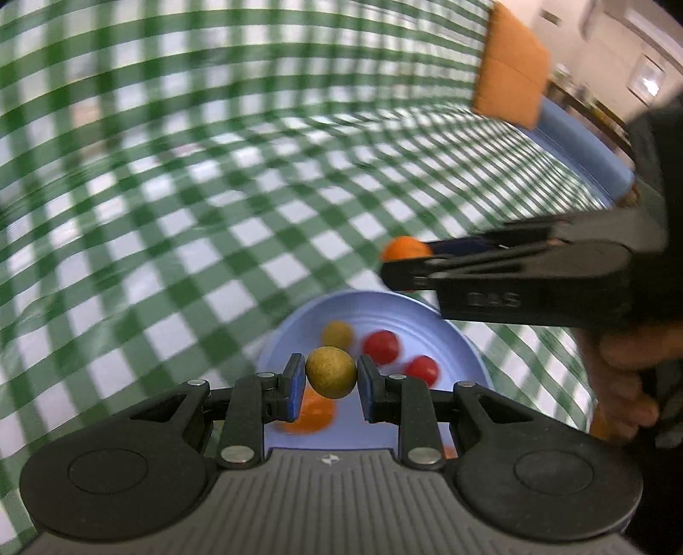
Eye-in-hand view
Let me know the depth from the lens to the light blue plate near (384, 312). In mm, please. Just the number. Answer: 278
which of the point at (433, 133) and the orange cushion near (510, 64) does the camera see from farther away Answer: orange cushion near (510, 64)
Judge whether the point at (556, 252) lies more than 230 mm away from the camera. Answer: no
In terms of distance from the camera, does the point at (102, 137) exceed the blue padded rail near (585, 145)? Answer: no
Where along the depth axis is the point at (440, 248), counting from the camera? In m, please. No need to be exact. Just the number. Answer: 0.20
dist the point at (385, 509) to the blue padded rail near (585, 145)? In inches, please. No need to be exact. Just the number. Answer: 61
